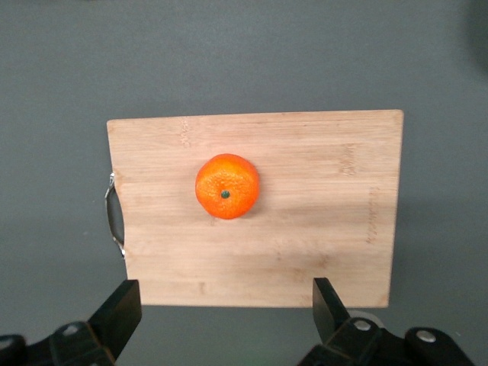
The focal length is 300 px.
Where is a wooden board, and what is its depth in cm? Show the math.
Position in the image: (321, 220)
Endpoints: (123, 214), (395, 208)
Apparent size = √((395 - 123)² + (214 - 208)²) = 272 px
Real size ≈ 32.4 cm
Depth = focal length × real size / apparent size = 300 × 32.4 / 272 = 35.7 cm
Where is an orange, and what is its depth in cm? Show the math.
Position in the image: (227, 179)
Endpoints: (227, 153), (227, 218)
Apparent size = 218 - 153 = 65 px
Real size ≈ 6.7 cm
Depth = focal length × real size / apparent size = 300 × 6.7 / 65 = 30.9 cm
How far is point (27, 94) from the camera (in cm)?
35.1
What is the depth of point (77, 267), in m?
0.396
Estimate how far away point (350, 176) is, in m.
0.333
